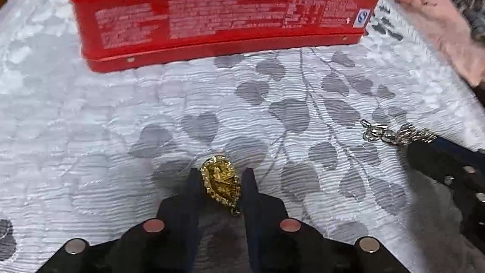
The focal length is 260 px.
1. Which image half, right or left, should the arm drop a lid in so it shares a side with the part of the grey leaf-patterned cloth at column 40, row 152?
Left.
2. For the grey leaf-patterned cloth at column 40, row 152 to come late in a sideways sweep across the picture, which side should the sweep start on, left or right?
Right.
